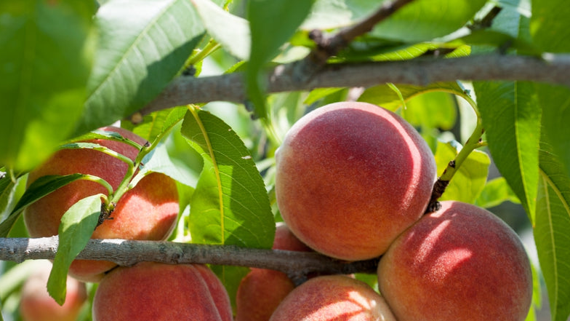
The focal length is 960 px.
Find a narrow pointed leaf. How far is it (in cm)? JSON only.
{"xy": [512, 134], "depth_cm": 40.5}
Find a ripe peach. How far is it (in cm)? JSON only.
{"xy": [352, 179], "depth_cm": 44.4}
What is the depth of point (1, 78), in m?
0.307
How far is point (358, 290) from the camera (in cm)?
46.2
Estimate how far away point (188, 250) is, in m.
0.455
